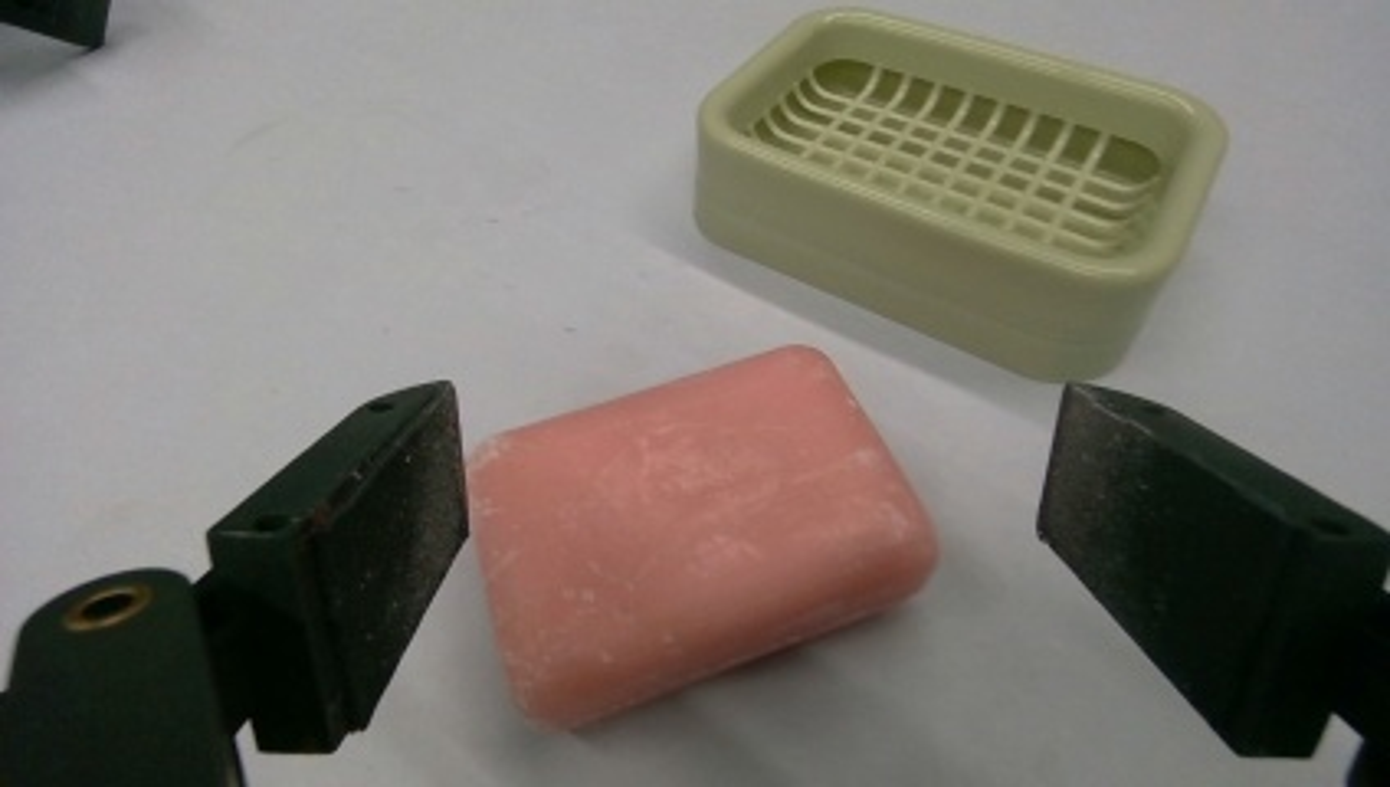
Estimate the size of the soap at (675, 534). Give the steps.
Physical size ≈ 7.3 cm
Edge pixels: (491, 596), (892, 463)
Size in pixels = √((892 - 491)² + (596 - 463)²) = 422 px
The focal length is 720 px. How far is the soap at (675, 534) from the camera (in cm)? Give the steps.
Distance = focal length · physical size / size in pixels = 720 · 7.3 / 422 = 12.5 cm
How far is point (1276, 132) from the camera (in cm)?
22.7
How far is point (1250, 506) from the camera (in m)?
0.07
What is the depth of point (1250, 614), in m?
0.07
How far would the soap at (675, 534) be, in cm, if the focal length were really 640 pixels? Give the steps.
Distance = focal length · physical size / size in pixels = 640 · 7.3 / 422 = 11.1 cm
